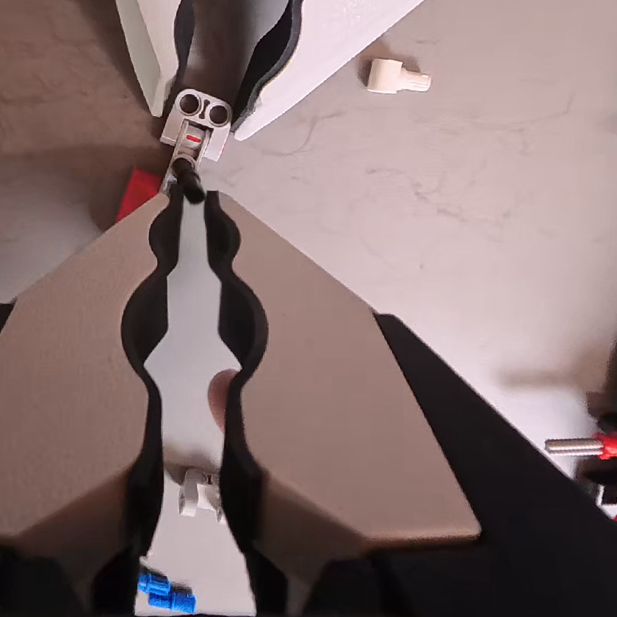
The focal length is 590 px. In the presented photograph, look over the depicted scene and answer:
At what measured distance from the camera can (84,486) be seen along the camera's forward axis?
6.6 centimetres

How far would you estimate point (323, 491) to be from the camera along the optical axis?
0.236 ft

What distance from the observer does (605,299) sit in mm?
202

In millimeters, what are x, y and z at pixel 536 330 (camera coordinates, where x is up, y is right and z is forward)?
(-5, 67, 200)

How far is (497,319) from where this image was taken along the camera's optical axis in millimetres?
196

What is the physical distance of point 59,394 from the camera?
0.08 metres

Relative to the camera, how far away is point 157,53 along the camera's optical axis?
0.390 feet

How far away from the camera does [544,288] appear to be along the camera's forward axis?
0.20m

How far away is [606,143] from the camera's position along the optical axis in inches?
7.20

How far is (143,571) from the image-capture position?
19.7cm
